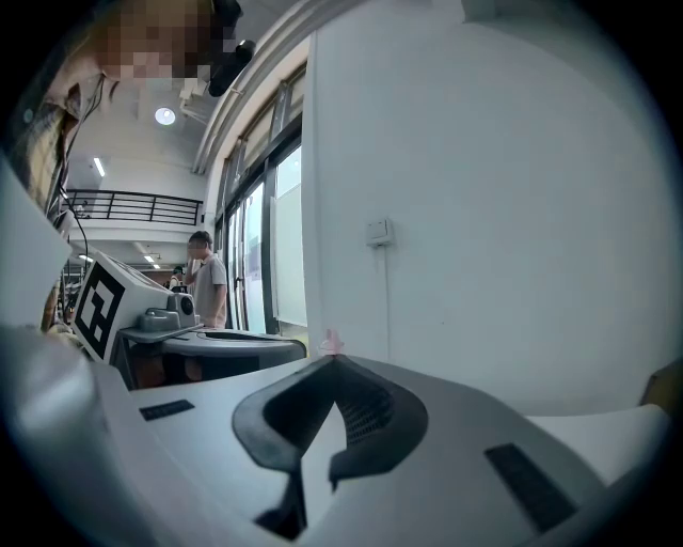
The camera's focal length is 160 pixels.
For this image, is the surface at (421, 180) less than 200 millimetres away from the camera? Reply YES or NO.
NO.
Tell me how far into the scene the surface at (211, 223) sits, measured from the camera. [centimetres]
I'd estimate 301.0 centimetres.
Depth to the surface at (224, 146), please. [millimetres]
Close to 2818 millimetres.
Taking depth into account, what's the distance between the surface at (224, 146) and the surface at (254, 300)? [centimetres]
Around 398.4 centimetres.
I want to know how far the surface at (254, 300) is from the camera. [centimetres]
It's 181.6 centimetres away.
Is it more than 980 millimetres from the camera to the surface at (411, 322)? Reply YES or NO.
NO.
